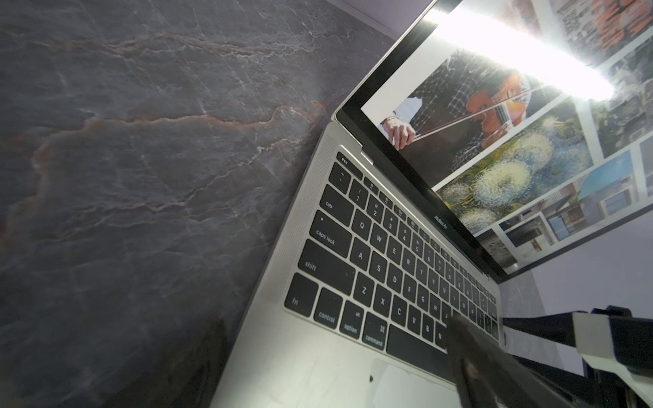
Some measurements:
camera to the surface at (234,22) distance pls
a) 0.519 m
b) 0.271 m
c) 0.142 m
c
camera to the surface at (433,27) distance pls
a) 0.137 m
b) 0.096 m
a
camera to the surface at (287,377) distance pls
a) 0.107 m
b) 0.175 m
a
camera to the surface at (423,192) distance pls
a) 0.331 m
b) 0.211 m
b
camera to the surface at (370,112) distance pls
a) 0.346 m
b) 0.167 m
b
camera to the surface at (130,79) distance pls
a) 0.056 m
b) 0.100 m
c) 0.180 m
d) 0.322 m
b
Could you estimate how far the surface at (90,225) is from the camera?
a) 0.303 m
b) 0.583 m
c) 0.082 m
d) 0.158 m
c
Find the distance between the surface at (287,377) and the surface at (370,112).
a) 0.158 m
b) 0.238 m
a
